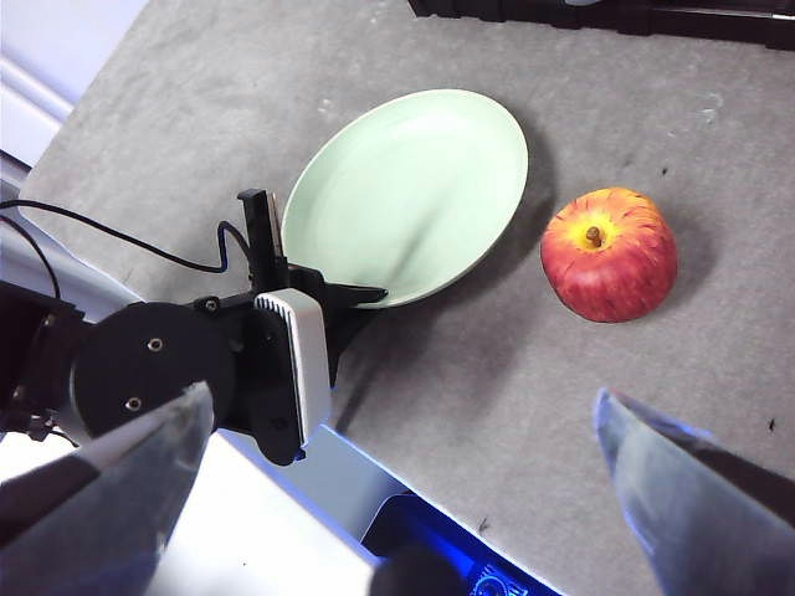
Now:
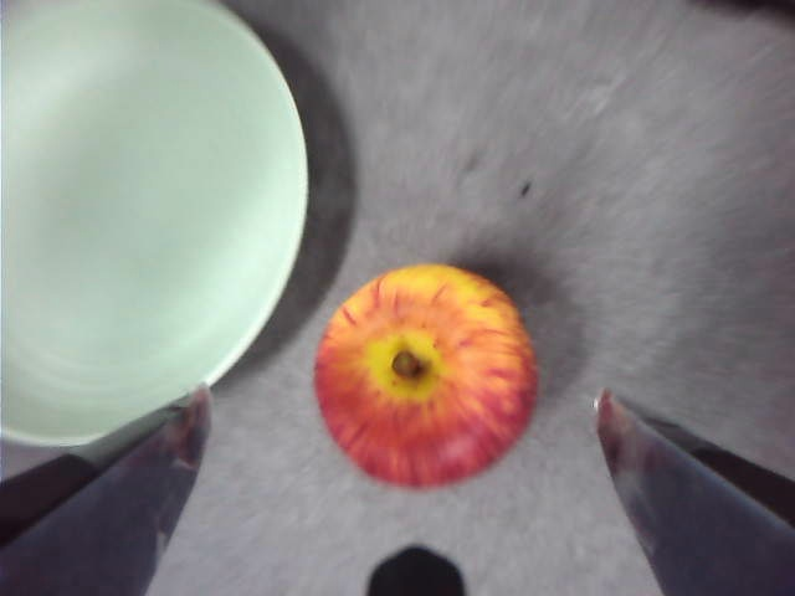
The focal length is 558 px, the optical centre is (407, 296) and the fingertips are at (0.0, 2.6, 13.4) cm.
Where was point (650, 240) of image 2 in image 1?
[751, 187]
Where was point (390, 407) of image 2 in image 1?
[586, 254]
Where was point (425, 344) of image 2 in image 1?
[604, 221]
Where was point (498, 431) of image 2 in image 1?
[650, 256]
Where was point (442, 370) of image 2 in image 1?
[614, 231]
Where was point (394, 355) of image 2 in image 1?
[587, 229]
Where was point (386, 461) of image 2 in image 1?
[585, 279]
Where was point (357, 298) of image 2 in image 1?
[563, 209]
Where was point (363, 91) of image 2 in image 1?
[554, 133]
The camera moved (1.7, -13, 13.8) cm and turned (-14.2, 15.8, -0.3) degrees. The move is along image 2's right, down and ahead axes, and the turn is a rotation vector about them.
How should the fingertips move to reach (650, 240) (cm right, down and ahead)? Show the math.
In image 1: (751, 187)
Lens distortion: small
Corrected for the turn = (751, 187) rotated by (14.2, -15.8, 0.3) degrees = (583, 57)
Shift in y = 57 − 240 = -183 px
Pixels from centre = 57 − 296 = -239 px
Depth = (focal length × move down − pixels from centre × move ahead) ÷ shift = (558 × (-13) − (-239) × 13.8) ÷ (-183) = (-7254 − (-3298.2)) ÷ (-183) = -3955.8 ÷ (-183) = 21.6 cm
Right of the camera = (x − centre x) × depth ÷ focal length = (650 − 407) × 21.6 ÷ 558 = 9.4 cm
Down from the camera = (y − centre y) × depth ÷ focal length = (240 − 296) × 21.6 ÷ 558 = -2.2 cm
Offset = (right, down, depth) − fingertips = (9.4, -2.2, 21.6) − (0.0, 2.6, 13.4) = (9.4, -4.8, 8.2) cm
Is that point where the fingertips would close? no
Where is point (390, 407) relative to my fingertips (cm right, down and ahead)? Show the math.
In image 1: (586, 254)
Lens distortion: small
Corrected for the turn = (586, 254) rotated by (14.2, -15.8, 0.3) degrees = (431, 115)
Shift in y = 115 − 407 = -292 px
Pixels from centre = 115 − 296 = -181 px
Depth = (focal length × move down − pixels from centre × move ahead) ÷ shift = (558 × (-13) − (-181) × 13.8) ÷ (-292) = (-7254 − (-2497.8)) ÷ (-292) = -4756.2 ÷ (-292) = 16.3 cm
Right of the camera = (x − centre x) × depth ÷ focal length = (390 − 407) × 16.3 ÷ 558 = -0.5 cm
Down from the camera = (y − centre y) × depth ÷ focal length = (407 − 296) × 16.3 ÷ 558 = 3.2 cm
Offset = (right, down, depth) − fingertips = (-0.5, 3.2, 16.3) − (0.0, 2.6, 13.4) = (-0.5, 0.6, 2.9) cm
Is that point where the fingertips would close? no
